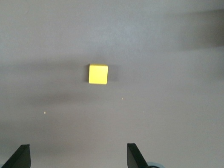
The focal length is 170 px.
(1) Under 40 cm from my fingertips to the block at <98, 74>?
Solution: Yes
